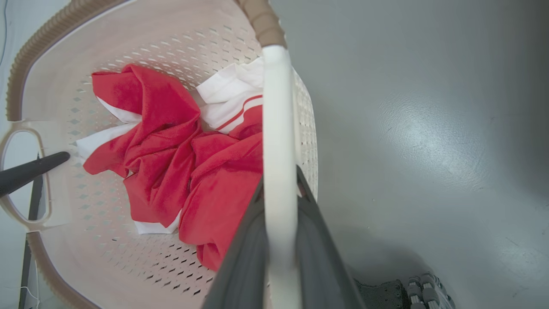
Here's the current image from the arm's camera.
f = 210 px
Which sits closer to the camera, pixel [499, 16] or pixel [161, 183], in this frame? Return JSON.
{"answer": "pixel [161, 183]"}
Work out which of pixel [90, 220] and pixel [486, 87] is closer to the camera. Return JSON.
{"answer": "pixel [90, 220]"}
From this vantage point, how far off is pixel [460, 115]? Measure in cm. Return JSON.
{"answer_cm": 30.2}
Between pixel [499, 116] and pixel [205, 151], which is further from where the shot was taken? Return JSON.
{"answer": "pixel [499, 116]"}
